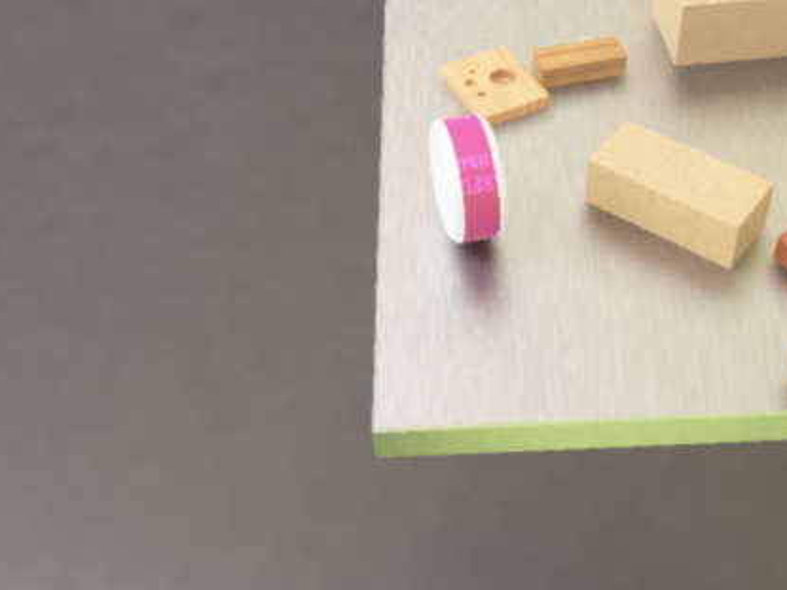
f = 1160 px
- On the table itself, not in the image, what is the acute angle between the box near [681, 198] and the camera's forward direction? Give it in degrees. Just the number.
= 47
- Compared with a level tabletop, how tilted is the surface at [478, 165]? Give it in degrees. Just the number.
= 38
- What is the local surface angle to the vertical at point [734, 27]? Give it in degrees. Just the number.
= 0
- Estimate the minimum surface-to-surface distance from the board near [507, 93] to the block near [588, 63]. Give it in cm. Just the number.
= 0.6
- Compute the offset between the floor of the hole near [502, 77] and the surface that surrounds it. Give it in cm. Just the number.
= 0.9
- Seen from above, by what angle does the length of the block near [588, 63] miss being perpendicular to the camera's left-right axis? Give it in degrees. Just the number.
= 82
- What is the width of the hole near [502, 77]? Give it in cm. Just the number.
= 2.2
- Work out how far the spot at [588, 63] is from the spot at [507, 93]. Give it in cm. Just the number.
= 7.3
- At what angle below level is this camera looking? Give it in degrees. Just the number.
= 48
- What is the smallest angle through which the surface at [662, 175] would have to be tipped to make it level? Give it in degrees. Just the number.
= 0
